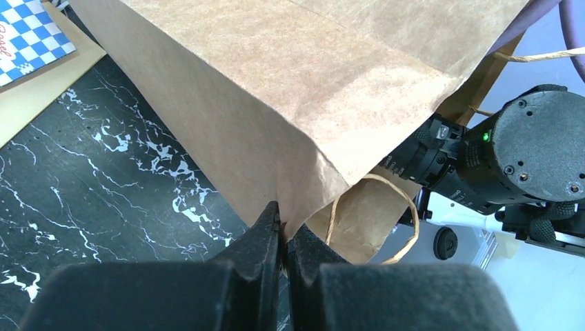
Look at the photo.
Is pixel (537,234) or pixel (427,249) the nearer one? Pixel (537,234)
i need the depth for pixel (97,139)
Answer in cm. 37.5 centimetres
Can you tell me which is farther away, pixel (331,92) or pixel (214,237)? Pixel (214,237)
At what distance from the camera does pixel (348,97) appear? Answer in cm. 9.3 centimetres
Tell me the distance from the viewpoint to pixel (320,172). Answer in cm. 8.1 centimetres
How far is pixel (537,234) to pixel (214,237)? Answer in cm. 39.1 centimetres
